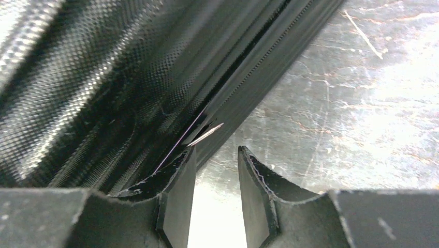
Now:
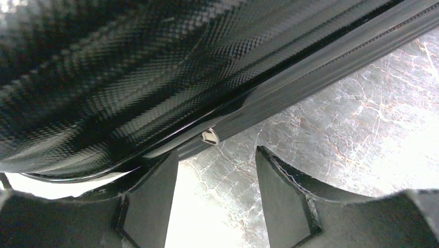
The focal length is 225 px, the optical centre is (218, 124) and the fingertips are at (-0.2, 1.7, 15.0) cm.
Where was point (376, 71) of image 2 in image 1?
[313, 48]
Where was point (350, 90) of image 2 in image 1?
[296, 71]
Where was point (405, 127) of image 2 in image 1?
[349, 86]
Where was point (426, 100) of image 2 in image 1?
[360, 58]
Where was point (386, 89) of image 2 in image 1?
[326, 60]
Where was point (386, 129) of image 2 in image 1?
[335, 93]
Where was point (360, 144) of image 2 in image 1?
[318, 114]
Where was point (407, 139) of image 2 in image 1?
[354, 96]
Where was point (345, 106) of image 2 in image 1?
[297, 86]
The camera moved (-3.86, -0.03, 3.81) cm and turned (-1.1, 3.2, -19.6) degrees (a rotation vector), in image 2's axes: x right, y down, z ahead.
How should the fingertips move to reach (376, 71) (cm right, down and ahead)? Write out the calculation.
In image 1: (313, 48)
Lens distortion: small
Without the rotation = (313, 48) rotated by (1.1, -3.2, 19.6) degrees = (319, 79)
Parallax in x = 319 - 376 = -57 px
Pixels from centre = 319 - 218 = 101 px
Depth = (focal length × move right - pixels from centre × move ahead) / parallax = (225 × (-3.86) - 101 × 3.81) / (-57) = (-868.5 - 384.81) / (-57) = -1253.31 / (-57) = 22.0 cm
Right of the camera ≈ 15.7 cm
Down from the camera ≈ -5.3 cm
Offset = (right, down, depth) - fingertips = (15.7, -5.3, 22.0) - (-0.2, 1.7, 15.0) = (15.9, -7.0, 7.0) cm
If I closed now, would that point be between the fingertips? no
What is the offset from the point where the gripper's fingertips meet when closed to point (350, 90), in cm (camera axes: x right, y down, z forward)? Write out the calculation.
In image 1: (296, 71)
Lens distortion: small
Without the rotation = (296, 71) rotated by (1.1, -3.2, 19.6) degrees = (296, 94)
Parallax in x = 296 - 350 = -54 px
Pixels from centre = 296 - 218 = 78 px
Depth = (focal length × move right - pixels from centre × move ahead) / parallax = (225 × (-3.86) - 78 × 3.81) / (-54) = (-868.5 - 297.18) / (-54) = -1165.68 / (-54) = 21.6 cm
Right of the camera = (x - centre x) × depth / focal length = (350 - 218) × 21.6 / 225 = 12.7 cm
Down from the camera = (y - centre y) × depth / focal length = (90 - 124) × 21.6 / 225 = -3.3 cm
Offset = (right, down, depth) - fingertips = (12.7, -3.3, 21.6) - (-0.2, 1.7, 15.0) = (12.9, -5.0, 6.6) cm
If I closed now, would that point be between the fingertips? no
